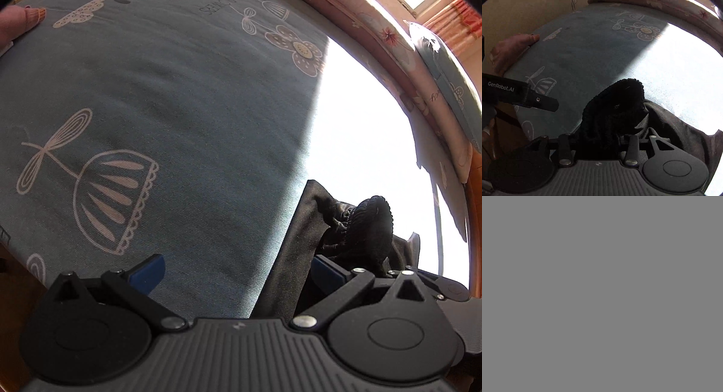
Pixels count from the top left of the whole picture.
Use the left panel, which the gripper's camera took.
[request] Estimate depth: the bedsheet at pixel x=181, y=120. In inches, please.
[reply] 8.9 inches.
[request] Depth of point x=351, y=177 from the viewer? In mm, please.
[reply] 302 millimeters.
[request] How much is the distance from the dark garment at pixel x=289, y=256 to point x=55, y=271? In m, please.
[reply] 0.230 meters.
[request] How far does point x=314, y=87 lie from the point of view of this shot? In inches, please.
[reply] 13.2 inches.
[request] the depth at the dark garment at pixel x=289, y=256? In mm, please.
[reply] 225 millimeters.
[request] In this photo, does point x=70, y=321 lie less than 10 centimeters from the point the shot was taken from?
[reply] Yes.
